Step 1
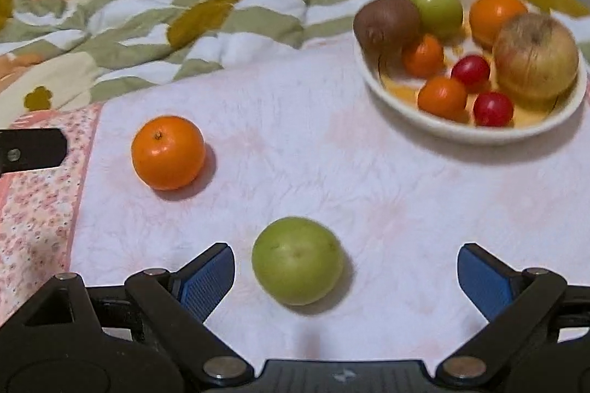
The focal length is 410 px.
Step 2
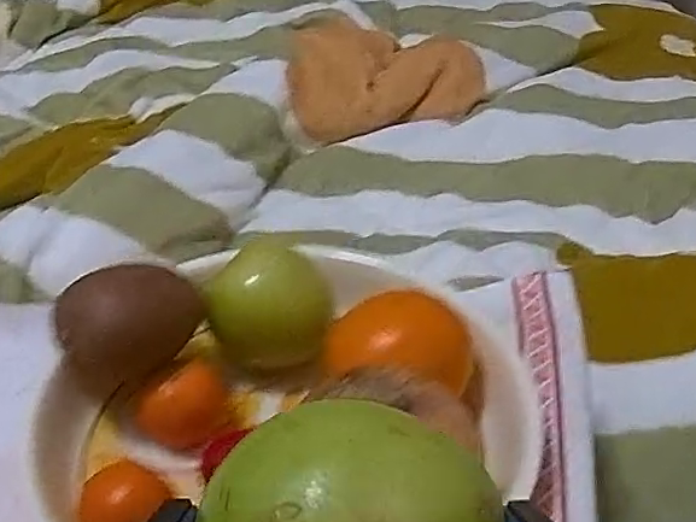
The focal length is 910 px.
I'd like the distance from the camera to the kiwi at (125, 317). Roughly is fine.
34 centimetres.
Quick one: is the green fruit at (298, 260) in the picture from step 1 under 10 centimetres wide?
yes
